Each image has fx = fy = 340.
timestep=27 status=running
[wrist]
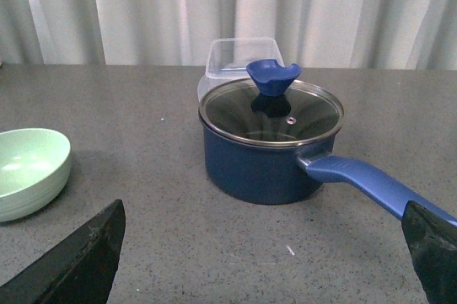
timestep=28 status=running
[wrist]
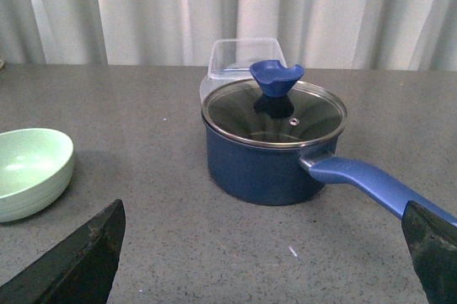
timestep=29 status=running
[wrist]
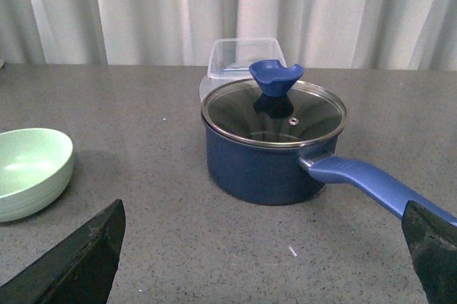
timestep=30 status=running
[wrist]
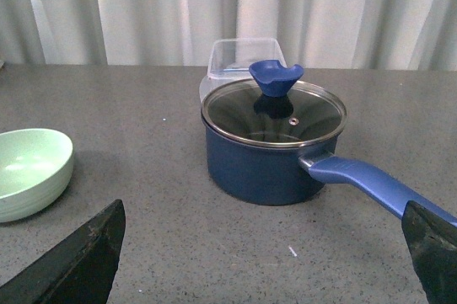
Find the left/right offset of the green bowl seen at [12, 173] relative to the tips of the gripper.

left by 27.3 centimetres

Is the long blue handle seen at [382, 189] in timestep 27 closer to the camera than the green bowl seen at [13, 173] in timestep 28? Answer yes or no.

yes

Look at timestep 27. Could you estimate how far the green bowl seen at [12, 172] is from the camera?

40.6 centimetres

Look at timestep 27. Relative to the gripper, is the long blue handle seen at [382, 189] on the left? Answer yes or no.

no

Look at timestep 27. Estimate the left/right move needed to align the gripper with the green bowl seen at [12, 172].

left by 27.4 centimetres

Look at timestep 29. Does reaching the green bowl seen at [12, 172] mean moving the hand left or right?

left

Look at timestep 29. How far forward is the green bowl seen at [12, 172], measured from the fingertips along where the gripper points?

25.1 centimetres

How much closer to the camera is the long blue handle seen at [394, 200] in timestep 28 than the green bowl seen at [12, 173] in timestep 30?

16.3 centimetres

